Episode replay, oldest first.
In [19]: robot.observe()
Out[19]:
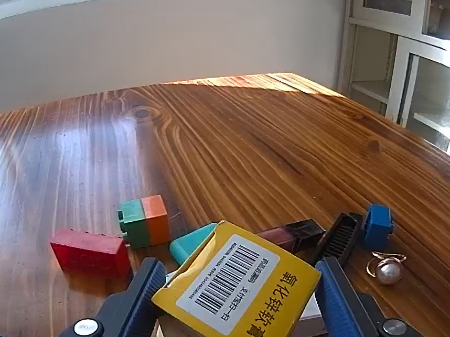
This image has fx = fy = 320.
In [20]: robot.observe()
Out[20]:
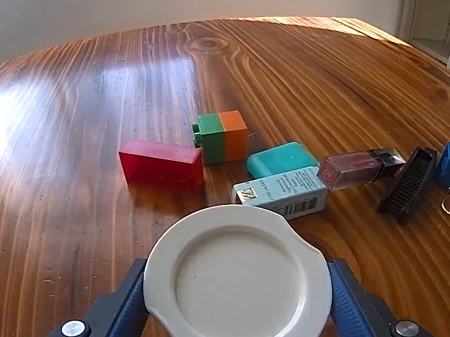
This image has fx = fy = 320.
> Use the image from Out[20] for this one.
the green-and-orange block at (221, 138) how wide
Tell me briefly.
44 millimeters wide.
